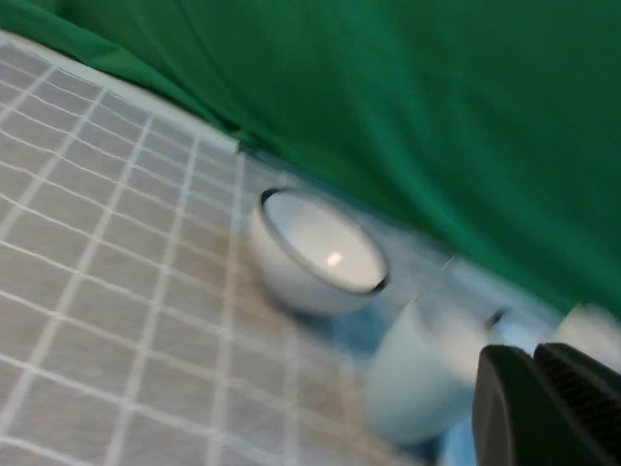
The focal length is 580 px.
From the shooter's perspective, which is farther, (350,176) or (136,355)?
(350,176)

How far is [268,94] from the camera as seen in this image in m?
0.625

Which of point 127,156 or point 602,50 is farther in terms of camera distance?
point 602,50

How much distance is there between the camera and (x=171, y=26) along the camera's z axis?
1.913 feet

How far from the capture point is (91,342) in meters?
0.302

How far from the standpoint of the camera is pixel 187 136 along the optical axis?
0.583 meters

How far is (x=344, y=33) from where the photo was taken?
0.602m

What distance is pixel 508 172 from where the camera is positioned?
694 mm

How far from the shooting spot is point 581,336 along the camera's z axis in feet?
1.847

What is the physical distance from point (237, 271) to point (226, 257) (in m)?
0.015

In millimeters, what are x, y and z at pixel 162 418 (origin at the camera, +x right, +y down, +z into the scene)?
(-75, 93, 292)

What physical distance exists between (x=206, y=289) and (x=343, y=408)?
122mm

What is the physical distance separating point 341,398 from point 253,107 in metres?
0.349

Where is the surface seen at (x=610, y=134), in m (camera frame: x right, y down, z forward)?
(0.342, -0.113, 0.679)

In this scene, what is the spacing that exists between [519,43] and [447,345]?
1.224 ft

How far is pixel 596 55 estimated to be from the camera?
0.630m

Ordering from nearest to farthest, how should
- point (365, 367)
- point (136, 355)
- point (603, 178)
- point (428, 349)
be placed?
point (136, 355) → point (428, 349) → point (365, 367) → point (603, 178)

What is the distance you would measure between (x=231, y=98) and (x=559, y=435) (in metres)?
0.576

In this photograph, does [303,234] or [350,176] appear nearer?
[303,234]

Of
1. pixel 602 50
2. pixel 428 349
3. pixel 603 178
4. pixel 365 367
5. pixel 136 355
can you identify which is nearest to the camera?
pixel 136 355

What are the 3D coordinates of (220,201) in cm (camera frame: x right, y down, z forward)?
(-7.9, -2.8, 51.4)

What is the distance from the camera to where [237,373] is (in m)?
0.353

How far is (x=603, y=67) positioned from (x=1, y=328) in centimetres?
62.6
